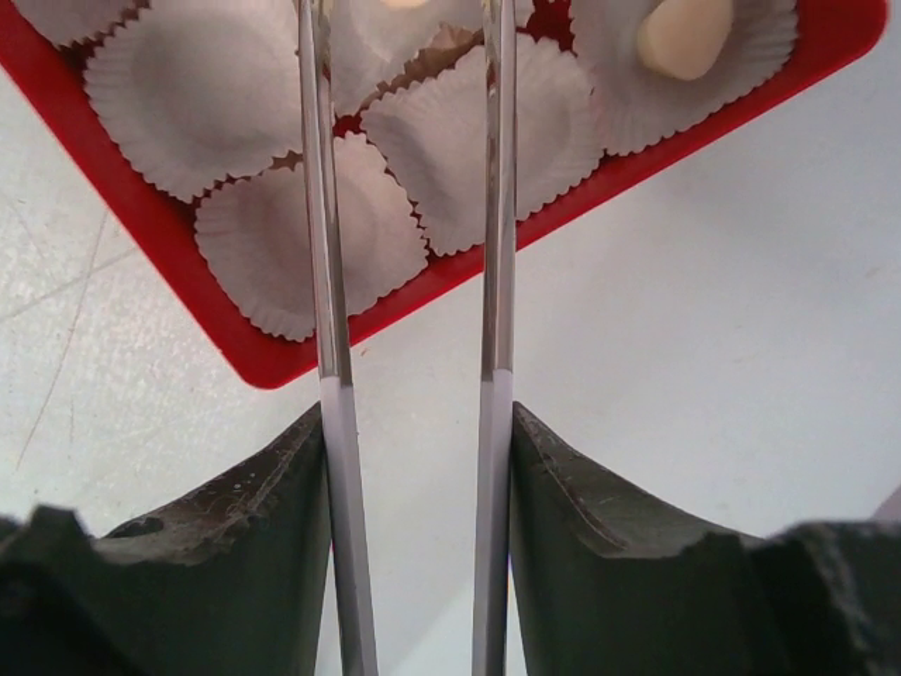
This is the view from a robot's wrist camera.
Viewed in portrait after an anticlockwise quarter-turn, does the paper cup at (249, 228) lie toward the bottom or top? bottom
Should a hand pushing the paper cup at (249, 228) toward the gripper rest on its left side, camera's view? yes
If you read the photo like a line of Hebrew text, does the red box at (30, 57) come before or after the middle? after
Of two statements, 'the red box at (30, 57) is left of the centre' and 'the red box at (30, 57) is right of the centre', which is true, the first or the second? the first
